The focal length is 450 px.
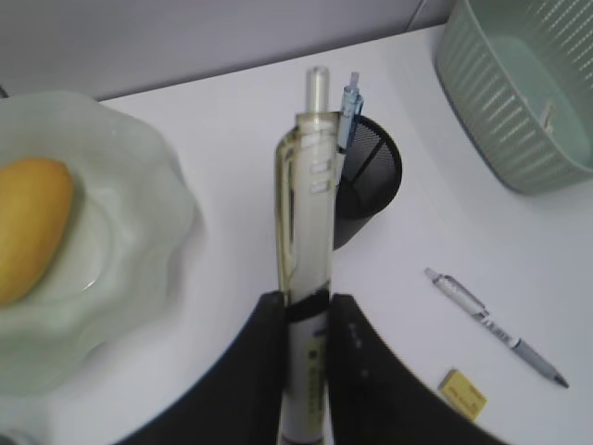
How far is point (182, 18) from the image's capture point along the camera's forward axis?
366 millimetres

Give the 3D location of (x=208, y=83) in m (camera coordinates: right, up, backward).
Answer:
(-0.084, 0.115, -0.432)

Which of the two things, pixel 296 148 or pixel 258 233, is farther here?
pixel 258 233

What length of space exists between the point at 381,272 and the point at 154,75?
0.880 ft

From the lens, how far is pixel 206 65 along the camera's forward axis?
427mm

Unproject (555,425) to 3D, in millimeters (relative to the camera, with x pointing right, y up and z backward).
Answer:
(212, -179, -376)

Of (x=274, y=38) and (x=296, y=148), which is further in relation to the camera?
(x=274, y=38)

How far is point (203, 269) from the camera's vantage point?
37.4 cm

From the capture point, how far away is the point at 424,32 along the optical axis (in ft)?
1.61

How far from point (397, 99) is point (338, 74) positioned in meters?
0.06

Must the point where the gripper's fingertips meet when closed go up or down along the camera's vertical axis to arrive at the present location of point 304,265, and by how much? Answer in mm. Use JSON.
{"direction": "up", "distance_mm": 21}

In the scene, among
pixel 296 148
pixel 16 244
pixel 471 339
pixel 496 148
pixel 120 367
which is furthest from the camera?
pixel 496 148

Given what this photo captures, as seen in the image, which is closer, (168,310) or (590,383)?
(168,310)

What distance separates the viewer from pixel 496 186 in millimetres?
441

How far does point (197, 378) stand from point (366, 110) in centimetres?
28.5

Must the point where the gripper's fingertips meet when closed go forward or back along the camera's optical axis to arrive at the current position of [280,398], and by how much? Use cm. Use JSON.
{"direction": "back", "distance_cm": 2.2}

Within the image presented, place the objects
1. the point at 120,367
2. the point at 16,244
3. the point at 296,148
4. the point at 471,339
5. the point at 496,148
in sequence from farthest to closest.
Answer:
the point at 496,148
the point at 471,339
the point at 120,367
the point at 16,244
the point at 296,148

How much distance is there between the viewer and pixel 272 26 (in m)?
0.41

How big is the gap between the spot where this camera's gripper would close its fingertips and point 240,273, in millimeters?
264

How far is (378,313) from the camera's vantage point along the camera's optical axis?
15.11 inches

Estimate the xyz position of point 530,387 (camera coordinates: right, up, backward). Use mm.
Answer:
(194, -151, -383)

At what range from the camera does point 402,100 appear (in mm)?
458

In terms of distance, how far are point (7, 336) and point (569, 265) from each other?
472 mm

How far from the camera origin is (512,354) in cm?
39.0

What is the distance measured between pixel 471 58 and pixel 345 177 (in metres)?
0.15

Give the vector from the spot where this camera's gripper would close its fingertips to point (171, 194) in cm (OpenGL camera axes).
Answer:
(-9.7, 4.4, -22.5)

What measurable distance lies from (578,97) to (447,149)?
16.2cm
